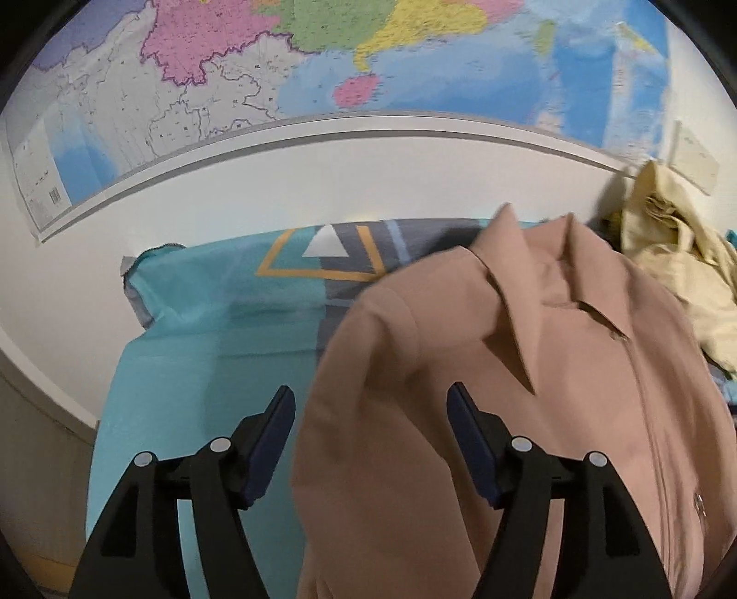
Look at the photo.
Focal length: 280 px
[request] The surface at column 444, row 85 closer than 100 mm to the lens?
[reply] No.
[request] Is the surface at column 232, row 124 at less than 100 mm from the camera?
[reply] No.
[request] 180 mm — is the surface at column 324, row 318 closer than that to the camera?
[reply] No.
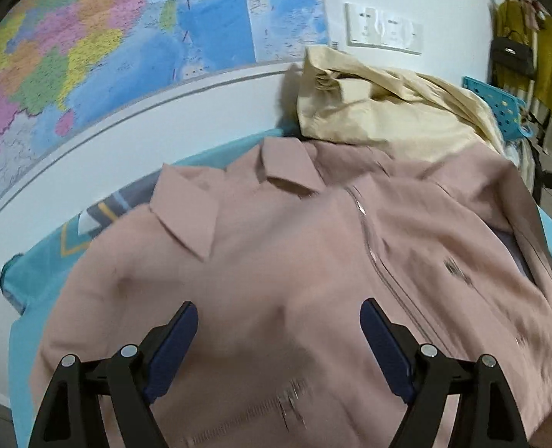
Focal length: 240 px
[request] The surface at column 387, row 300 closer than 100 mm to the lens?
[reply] No.
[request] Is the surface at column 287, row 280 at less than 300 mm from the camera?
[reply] Yes.
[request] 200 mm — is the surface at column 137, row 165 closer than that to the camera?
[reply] No.
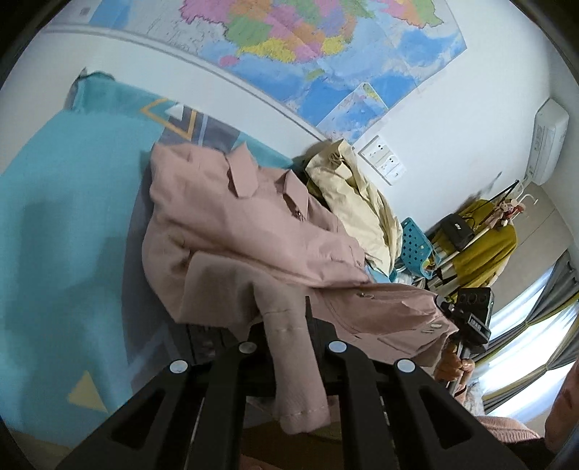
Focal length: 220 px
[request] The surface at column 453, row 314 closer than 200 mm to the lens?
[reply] No.
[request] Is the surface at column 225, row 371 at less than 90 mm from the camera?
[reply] Yes.
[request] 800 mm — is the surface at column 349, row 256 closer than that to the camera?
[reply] Yes.
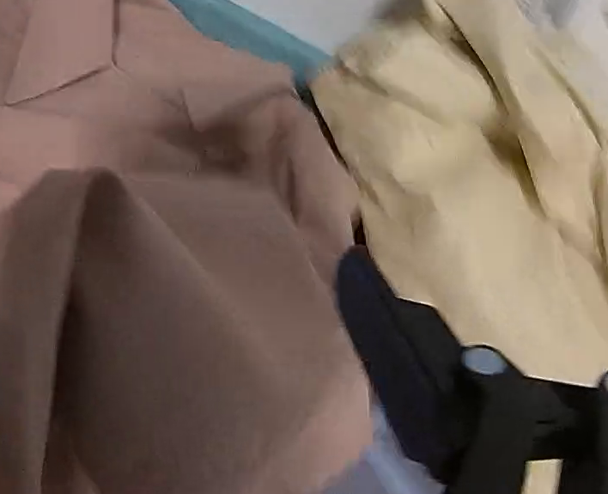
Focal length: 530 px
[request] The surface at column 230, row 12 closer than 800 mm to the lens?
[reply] Yes.
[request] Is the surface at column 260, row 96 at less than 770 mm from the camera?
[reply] Yes.
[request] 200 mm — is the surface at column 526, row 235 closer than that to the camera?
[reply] No.
